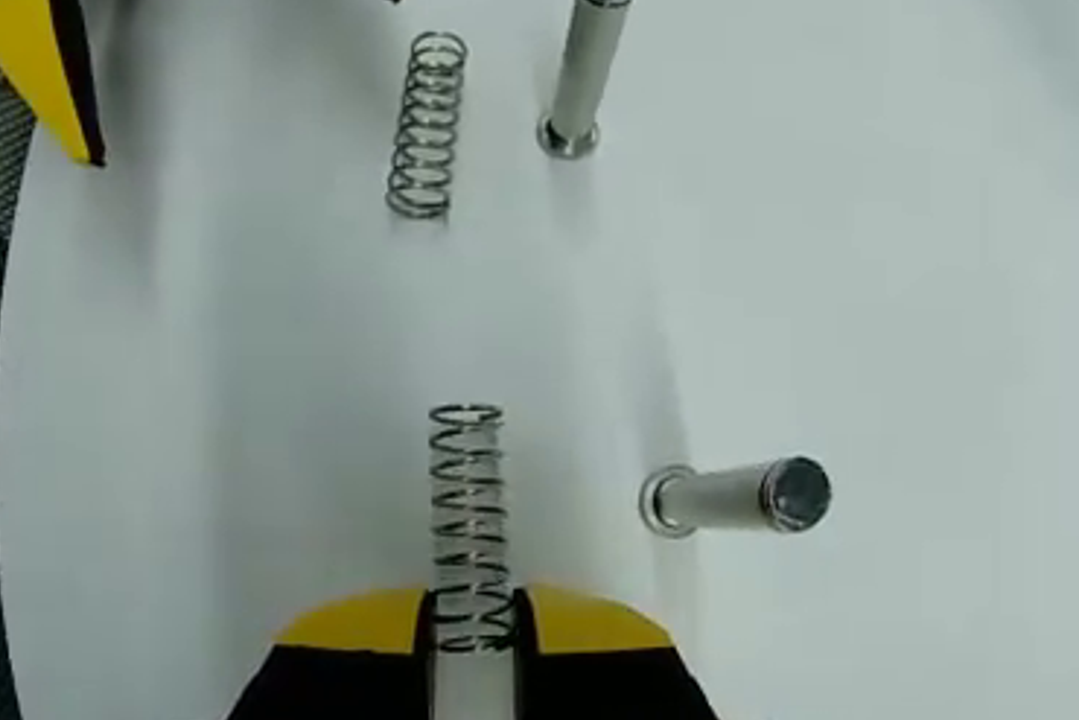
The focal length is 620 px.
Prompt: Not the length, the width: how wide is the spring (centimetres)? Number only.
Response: 1.6

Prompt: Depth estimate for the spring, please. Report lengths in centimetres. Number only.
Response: 13.4

